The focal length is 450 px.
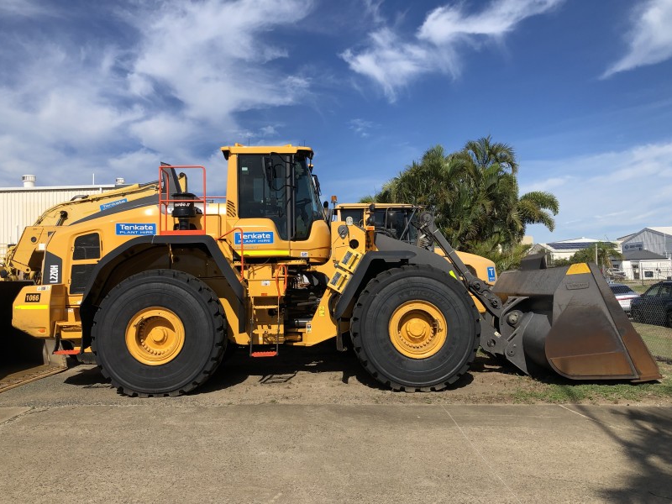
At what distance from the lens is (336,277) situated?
602cm

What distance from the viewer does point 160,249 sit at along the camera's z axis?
6294mm

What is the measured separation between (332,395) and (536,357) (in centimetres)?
271

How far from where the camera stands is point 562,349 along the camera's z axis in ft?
18.4

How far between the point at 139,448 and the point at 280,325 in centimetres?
232

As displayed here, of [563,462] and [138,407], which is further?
[138,407]

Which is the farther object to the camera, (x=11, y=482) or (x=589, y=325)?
(x=589, y=325)

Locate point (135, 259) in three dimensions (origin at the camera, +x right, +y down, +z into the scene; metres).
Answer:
(-2.82, 0.11, 6.36)

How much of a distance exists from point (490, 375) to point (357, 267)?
2.56 meters

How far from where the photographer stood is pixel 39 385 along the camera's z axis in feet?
20.8

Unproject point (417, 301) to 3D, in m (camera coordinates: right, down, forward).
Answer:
(1.05, 0.64, 5.82)

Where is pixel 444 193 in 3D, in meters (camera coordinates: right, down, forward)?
(4.54, -2.44, 18.85)

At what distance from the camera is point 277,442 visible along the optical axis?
4.22 m

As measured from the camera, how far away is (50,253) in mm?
6136

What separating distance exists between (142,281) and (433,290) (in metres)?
3.71

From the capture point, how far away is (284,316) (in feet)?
20.3

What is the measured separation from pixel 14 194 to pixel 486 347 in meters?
24.8

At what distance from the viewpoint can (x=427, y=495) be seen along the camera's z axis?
3.24m

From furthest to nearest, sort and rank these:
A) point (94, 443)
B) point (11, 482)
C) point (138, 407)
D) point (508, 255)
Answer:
point (508, 255)
point (138, 407)
point (94, 443)
point (11, 482)

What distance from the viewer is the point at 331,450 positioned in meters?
4.02

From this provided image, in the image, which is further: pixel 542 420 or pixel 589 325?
pixel 589 325

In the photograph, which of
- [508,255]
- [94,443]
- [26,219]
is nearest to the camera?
[94,443]

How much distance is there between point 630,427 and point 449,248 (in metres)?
3.04
